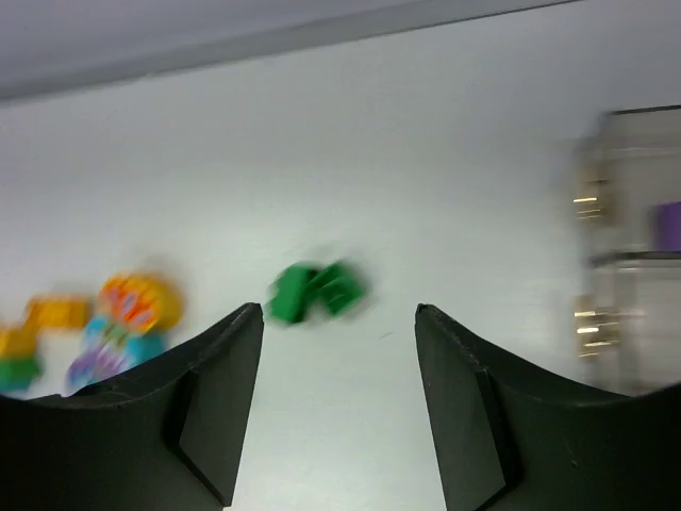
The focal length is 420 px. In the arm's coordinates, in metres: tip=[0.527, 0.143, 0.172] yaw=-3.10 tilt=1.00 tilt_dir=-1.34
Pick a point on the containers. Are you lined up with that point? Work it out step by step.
Containers: at (633, 245)
Spot straight below the gripper: (404, 307)
Gap right in the picture: about 0.150 m
Gap up in the picture: about 0.039 m
Picture right, in the arm's axes = (cos(yaw), sin(yaw)) = (cos(-3.10), sin(-3.10)) = (-0.999, -0.042)
Picture up, in the arm's axes = (-sin(yaw), cos(yaw)) = (0.042, -0.999)
Move = gap right * picture right + gap up * picture up = 0.150 * (-0.999, -0.042) + 0.039 * (0.042, -0.999) = (-0.148, -0.045) m
Goal = tip + move = (0.527, 0.143) + (-0.148, -0.045) = (0.379, 0.098) m
Distance to move = sqrt((-0.148)^2 + (-0.045)^2) = 0.155 m
Lined up (within 0.02 m)? 0.155 >= 0.02, so no
